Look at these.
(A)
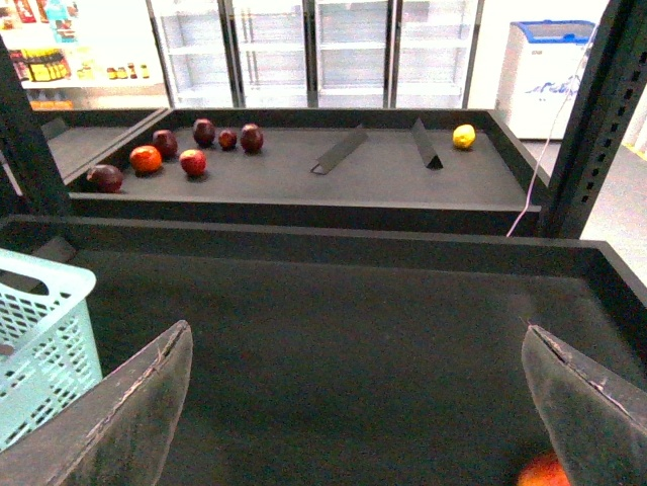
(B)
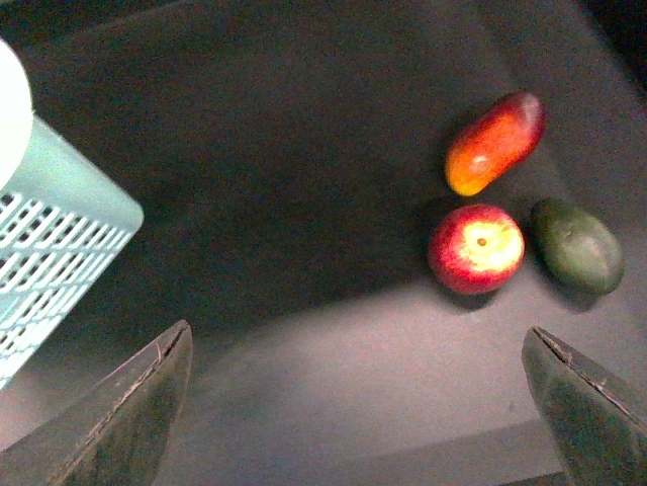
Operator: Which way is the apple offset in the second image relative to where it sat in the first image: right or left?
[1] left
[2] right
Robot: 2
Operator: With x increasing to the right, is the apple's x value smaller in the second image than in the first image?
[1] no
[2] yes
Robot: 1
